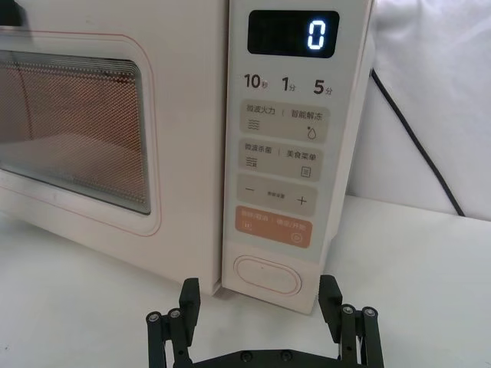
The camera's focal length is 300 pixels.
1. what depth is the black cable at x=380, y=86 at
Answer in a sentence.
The distance from the camera to the black cable at x=380, y=86 comes out to 0.429 m.
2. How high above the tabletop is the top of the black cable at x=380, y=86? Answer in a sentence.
Measured up from the tabletop, the highest point of the black cable at x=380, y=86 is at 0.181 m.
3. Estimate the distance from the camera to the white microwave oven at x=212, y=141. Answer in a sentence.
The range from the camera to the white microwave oven at x=212, y=141 is 0.219 m.
